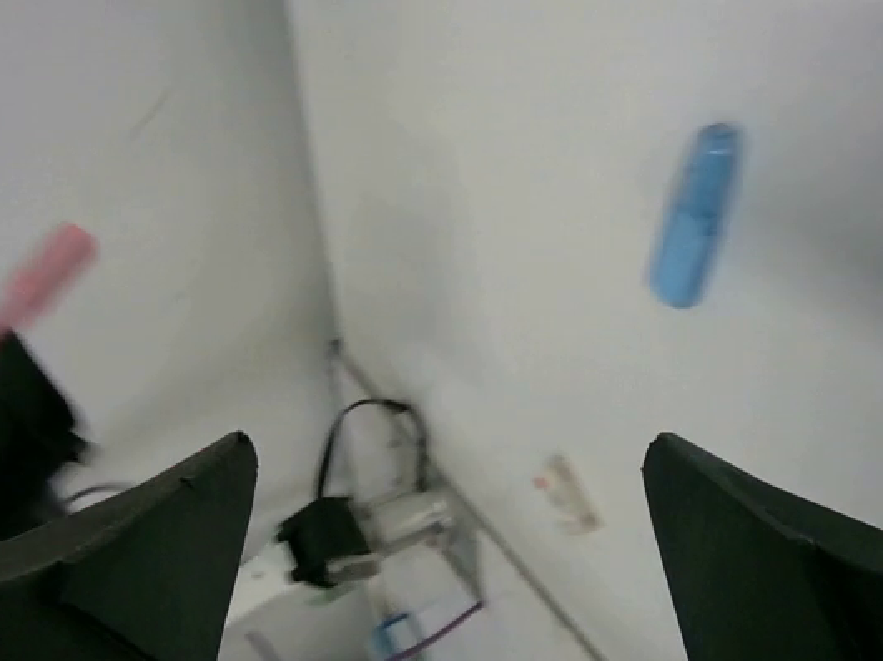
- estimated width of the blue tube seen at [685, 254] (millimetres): 25
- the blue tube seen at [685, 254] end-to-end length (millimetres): 84
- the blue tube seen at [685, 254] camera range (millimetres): 294
